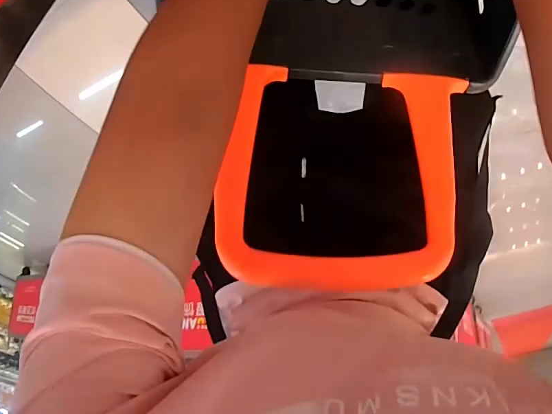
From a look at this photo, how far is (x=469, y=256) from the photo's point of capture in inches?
19.10

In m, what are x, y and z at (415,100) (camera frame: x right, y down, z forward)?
(0.154, -0.117, 0.439)

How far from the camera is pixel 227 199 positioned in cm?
39.2

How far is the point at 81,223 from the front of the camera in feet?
0.647

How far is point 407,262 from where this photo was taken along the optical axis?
1.243 ft

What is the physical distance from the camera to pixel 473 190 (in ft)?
1.663

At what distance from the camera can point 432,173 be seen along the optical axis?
409 millimetres

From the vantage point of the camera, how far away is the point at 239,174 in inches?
15.66

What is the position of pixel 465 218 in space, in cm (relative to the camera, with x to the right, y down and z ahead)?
(23.8, 1.9, 49.6)

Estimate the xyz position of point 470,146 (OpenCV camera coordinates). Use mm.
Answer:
(255, -77, 512)

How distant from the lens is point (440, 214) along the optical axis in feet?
1.289

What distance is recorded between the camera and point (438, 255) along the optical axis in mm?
380
